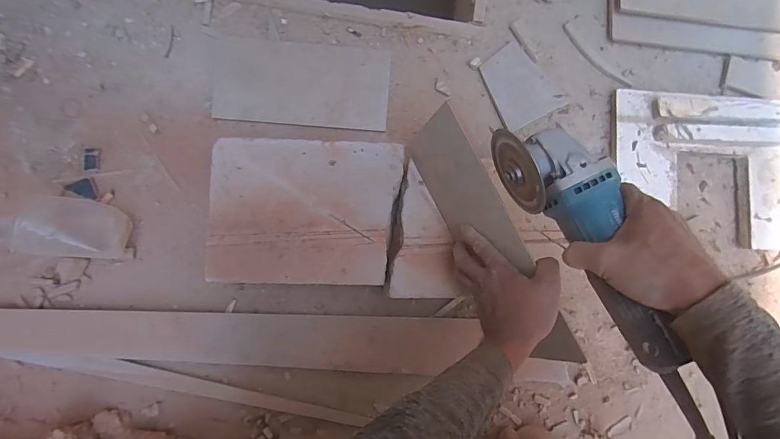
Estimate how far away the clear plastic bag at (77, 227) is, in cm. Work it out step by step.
Edges: (7, 218), (132, 226)
Actual span ~ 17.6 cm
Span in pixels = sqrt((132 - 7)**2 + (226 - 218)**2) = 125 px
Focal length ~ 400 px
Distance from the camera = focal length * actual span / span in pixels = 400 * 17.6 / 125 = 56.3 cm
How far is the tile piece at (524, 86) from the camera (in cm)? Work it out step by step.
Edges: (502, 47), (541, 118)
Actual span ~ 13.4 cm
Span in pixels = sqrt((541 - 502)**2 + (118 - 47)**2) = 81 px
Distance from the camera = focal length * actual span / span in pixels = 400 * 13.4 / 81 = 66.2 cm
